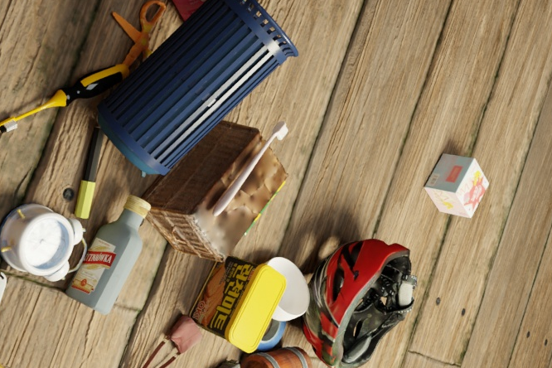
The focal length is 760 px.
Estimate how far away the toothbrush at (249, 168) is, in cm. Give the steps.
Opposite edges: (285, 123), (214, 215)
Physical size across the line of sight: about 16.4 cm
Size in pixels = sqrt((285 - 214)^2 + (215 - 123)^2) = 116 px
Distance from the camera = focal length * physical size / size in pixels = 760 * 16.4 / 116 = 107.4 cm
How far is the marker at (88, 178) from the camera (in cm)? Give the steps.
Opposite edges: (100, 128), (79, 218)
Physical size across the line of sight: about 12.5 cm
Size in pixels = sqrt((100 - 79)^2 + (218 - 128)^2) = 92 px
Distance from the camera = focal length * physical size / size in pixels = 760 * 12.5 / 92 = 103.3 cm
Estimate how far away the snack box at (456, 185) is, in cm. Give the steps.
Opposite edges: (472, 157), (442, 212)
Physical size across the line of sight: about 13.1 cm
Size in pixels = sqrt((472 - 442)^2 + (212 - 157)^2) = 63 px
Distance from the camera = focal length * physical size / size in pixels = 760 * 13.1 / 63 = 158.0 cm
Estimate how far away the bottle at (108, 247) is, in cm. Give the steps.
Opposite edges: (142, 199), (85, 305)
Physical size across the line of sight: about 16.5 cm
Size in pixels = sqrt((142 - 85)^2 + (305 - 199)^2) = 120 px
Distance from the camera = focal length * physical size / size in pixels = 760 * 16.5 / 120 = 104.5 cm
